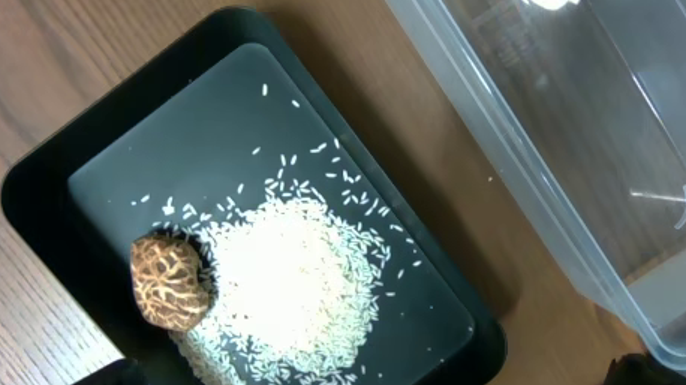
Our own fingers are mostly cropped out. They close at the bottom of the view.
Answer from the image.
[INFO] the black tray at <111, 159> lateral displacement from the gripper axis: 17 centimetres to the left
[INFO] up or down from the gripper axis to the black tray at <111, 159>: down
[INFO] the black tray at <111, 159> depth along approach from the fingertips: 22 centimetres
